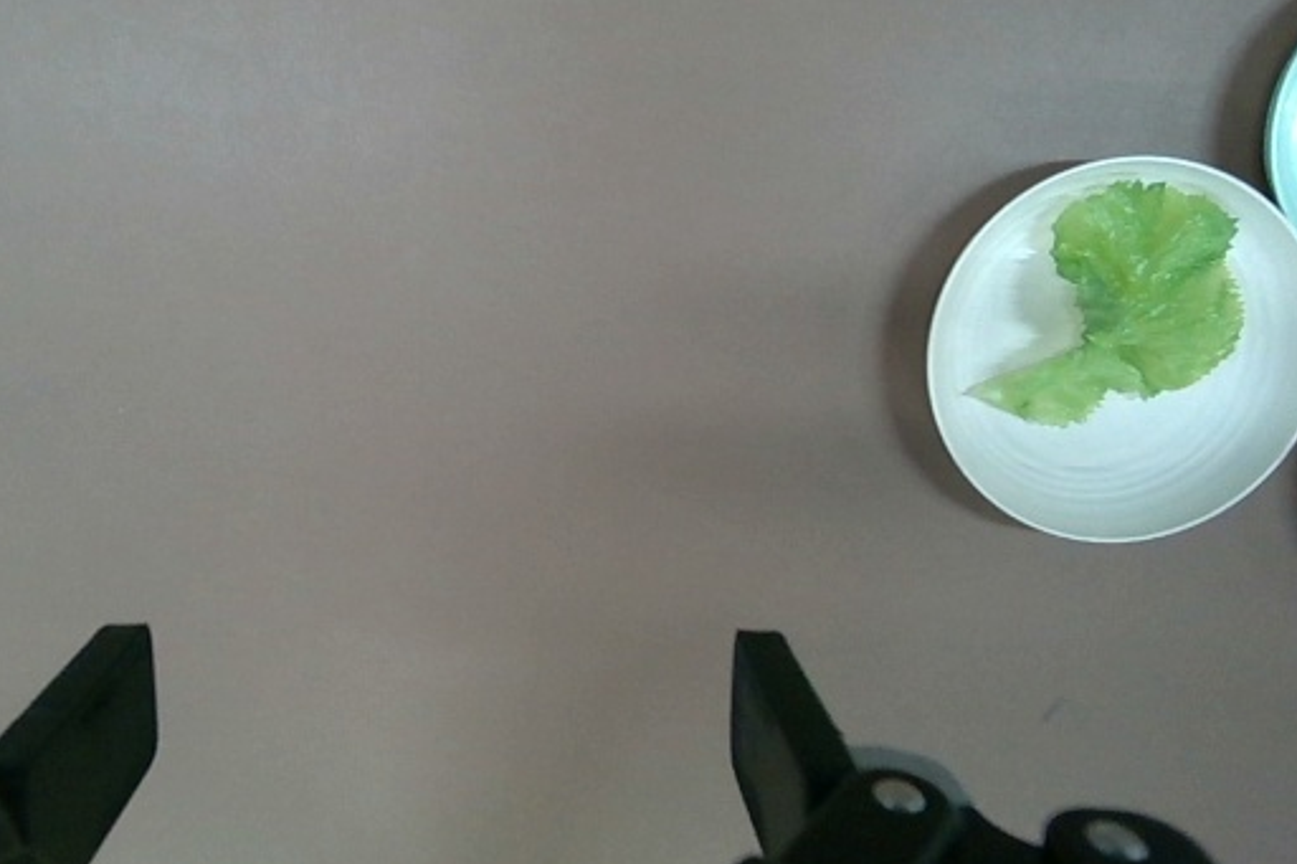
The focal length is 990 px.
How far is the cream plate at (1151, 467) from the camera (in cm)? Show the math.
Real span ≈ 22.1 cm
Opposite edges: (1117, 160), (1117, 540)
Apparent span = 540 − 160 = 380 px
Distance = focal length × real span / apparent span = 990 × 22.1 / 380 = 57.6 cm
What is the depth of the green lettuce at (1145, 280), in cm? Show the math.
Real span ≈ 14.2 cm
Opposite edges: (1076, 420), (1189, 194)
Apparent span = √((1189 − 1076)² + (420 − 194)²) = 253 px
Distance = focal length × real span / apparent span = 990 × 14.2 / 253 = 55.6 cm
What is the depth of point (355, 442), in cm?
61.2
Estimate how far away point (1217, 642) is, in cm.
61.4
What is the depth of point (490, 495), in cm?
61.4
